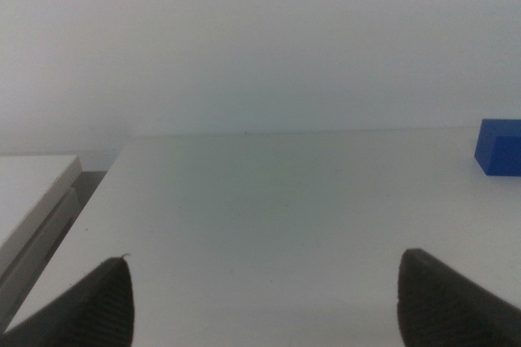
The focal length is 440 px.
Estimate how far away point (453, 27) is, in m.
0.557
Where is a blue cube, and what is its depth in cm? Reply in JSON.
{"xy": [508, 147], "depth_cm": 47.9}
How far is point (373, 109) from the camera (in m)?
0.616
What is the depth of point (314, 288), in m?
0.357
